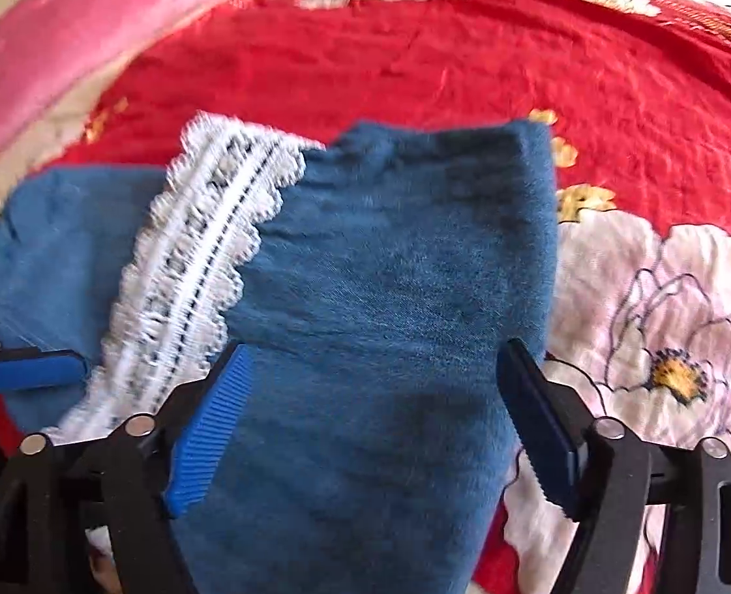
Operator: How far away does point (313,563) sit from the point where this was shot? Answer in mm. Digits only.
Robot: 108
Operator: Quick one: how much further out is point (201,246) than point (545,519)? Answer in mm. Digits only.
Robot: 50
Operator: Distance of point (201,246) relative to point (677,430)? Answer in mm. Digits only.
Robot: 199
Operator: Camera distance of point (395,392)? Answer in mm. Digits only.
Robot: 128
